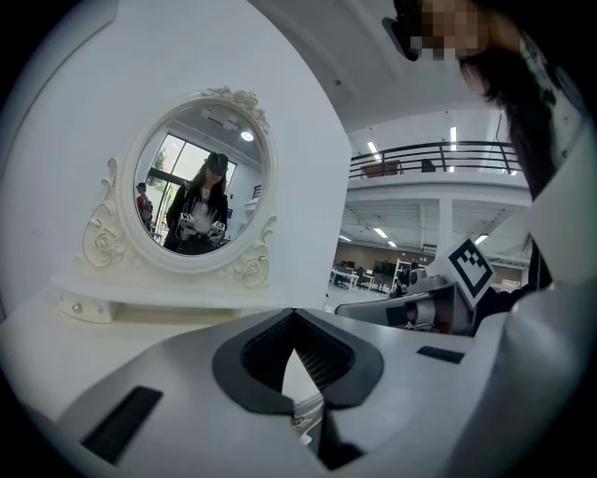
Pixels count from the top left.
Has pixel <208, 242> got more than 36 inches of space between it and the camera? No
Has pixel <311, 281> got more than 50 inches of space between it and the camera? No
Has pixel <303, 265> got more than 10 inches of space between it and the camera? Yes
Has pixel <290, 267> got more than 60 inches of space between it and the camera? No
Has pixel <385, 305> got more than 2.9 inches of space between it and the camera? Yes
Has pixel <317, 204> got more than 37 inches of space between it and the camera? No
